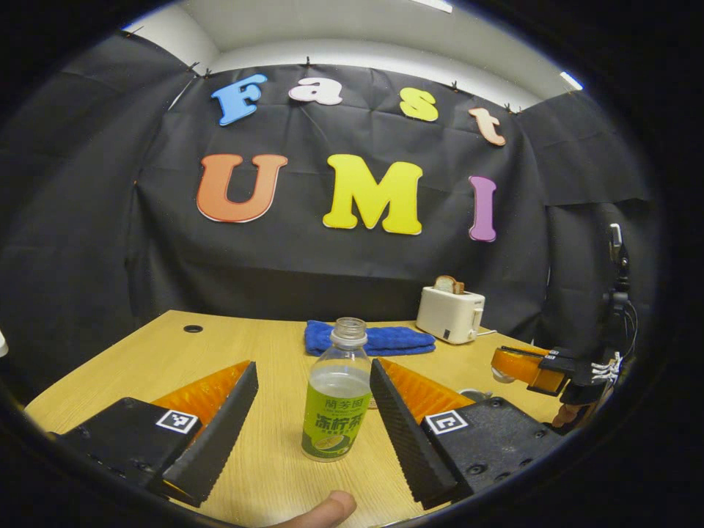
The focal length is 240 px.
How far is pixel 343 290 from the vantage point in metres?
0.693

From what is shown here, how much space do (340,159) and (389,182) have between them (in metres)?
0.179

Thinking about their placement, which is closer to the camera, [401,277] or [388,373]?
[388,373]

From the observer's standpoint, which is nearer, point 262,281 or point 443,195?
point 262,281

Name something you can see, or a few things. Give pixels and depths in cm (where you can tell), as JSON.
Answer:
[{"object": "wooden table", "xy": [154, 367], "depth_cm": 25.5}, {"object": "white lid", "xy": [502, 376]}, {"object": "uncapped bottle", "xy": [335, 400], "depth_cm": 14.1}]

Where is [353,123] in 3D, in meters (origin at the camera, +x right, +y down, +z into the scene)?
(0.030, -0.574, 0.709)

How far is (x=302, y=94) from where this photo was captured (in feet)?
2.244

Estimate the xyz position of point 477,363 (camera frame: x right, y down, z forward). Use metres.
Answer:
(0.304, 0.254, 0.445)

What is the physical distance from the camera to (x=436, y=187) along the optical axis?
77.6 centimetres

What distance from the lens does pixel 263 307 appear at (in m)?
0.650

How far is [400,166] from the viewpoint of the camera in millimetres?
742

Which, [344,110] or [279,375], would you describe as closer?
[279,375]

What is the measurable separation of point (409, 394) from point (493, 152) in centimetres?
117.7

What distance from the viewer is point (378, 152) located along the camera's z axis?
2.378ft

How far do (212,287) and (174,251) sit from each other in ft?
0.609

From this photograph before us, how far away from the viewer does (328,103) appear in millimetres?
699

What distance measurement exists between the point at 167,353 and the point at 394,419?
44.8 cm

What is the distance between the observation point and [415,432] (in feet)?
0.220
